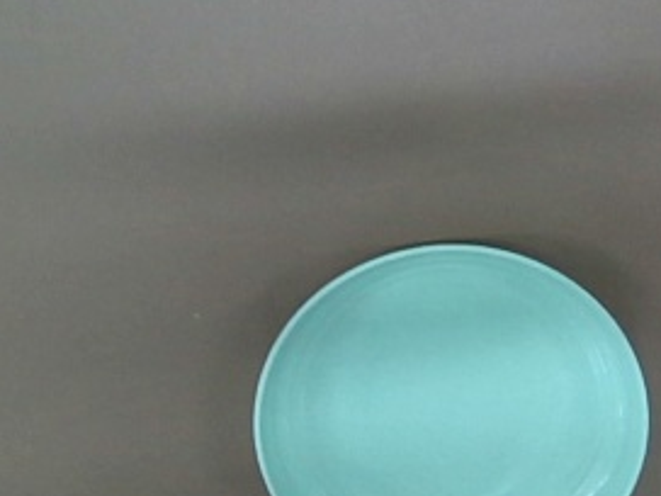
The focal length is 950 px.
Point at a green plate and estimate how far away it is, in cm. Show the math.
Position in the image: (453, 416)
Opposite edges: (256, 421), (647, 421)
Size in the image = 647 − 256 = 391 px
Physical size ≈ 19.7 cm
Depth = focal length × physical size / size in the image = 950 × 19.7 / 391 = 47.9 cm
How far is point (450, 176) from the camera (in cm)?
46.2
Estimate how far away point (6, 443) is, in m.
0.496
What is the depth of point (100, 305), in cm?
47.5
